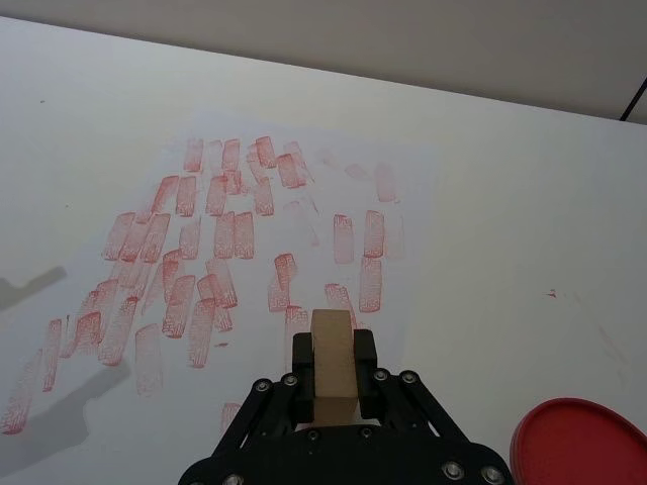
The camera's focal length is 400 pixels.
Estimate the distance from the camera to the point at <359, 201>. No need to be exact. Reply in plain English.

The point at <359, 201> sits about 29 centimetres away.

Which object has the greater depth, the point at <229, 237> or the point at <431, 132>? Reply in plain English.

The point at <431, 132> is the farther one.

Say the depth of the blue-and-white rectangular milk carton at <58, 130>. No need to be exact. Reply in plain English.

I can't spot any blue-and-white rectangular milk carton.

